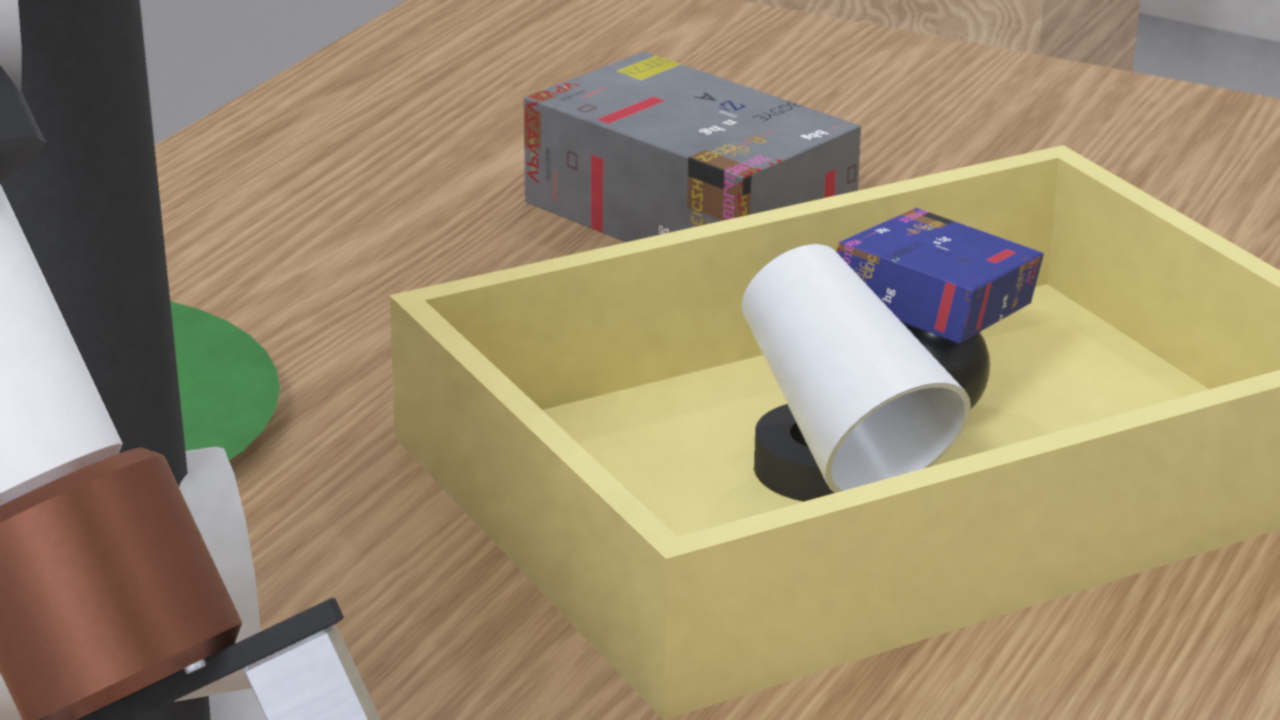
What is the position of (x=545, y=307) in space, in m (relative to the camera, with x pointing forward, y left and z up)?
(1.292, 0.044, 0.025)

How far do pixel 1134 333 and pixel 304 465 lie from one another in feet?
1.389

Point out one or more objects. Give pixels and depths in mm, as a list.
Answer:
- box (943,273): 1252 mm

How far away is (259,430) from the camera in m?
1.269

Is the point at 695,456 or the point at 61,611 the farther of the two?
the point at 695,456

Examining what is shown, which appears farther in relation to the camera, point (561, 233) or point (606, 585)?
point (561, 233)

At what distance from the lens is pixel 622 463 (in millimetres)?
1270

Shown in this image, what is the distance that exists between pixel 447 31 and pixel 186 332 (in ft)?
1.533

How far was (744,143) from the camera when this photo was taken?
145.1 cm

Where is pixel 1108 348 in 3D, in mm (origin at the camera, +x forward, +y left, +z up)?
(1378, -234, 6)

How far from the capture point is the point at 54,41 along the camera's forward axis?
900 mm

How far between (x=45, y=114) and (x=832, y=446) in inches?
16.04

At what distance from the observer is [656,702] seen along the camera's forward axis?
1.096 meters

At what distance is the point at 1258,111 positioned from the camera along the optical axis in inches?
65.56

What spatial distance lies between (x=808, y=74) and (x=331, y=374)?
1.573 feet

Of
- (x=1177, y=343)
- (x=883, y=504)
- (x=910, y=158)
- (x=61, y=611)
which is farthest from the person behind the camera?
(x=910, y=158)

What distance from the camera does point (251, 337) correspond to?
1.352 m

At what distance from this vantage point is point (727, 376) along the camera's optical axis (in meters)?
1.348
